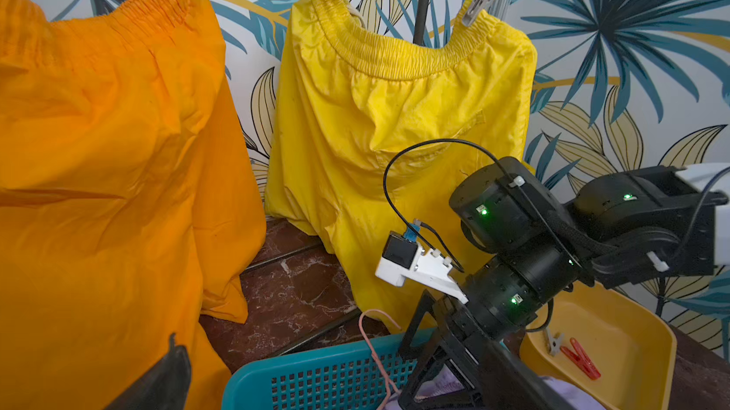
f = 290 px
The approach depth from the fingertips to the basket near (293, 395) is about 5.9 in.
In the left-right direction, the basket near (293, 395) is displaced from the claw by 2.0 in left.
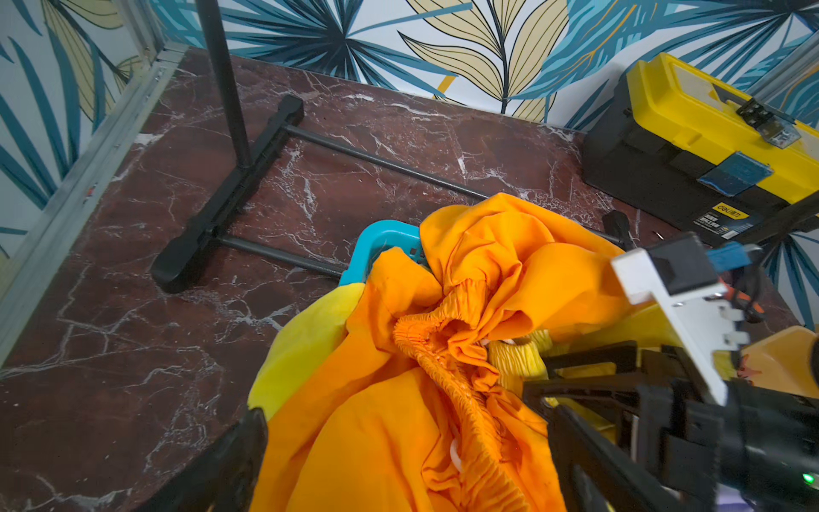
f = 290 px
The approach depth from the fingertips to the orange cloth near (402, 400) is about 2.4 in.
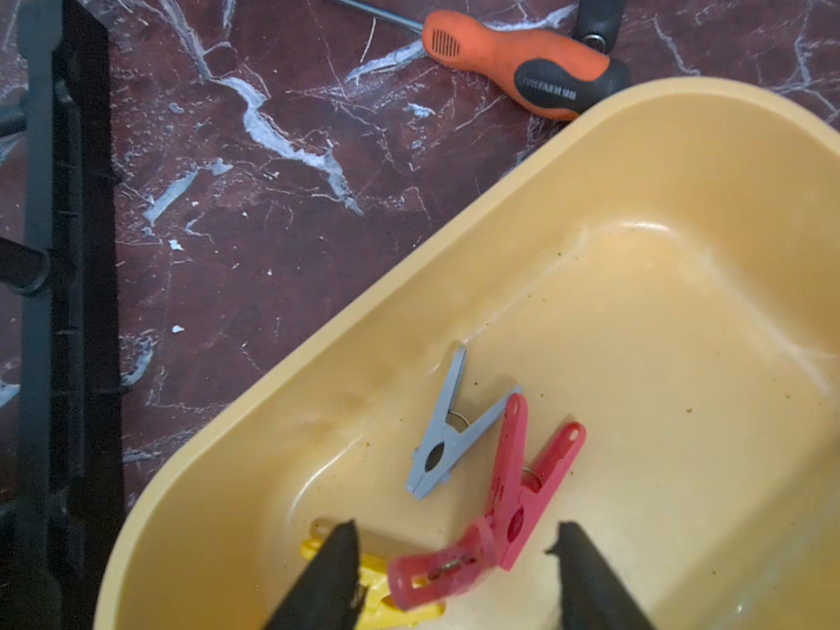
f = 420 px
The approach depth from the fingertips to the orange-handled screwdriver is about 5.5 in.
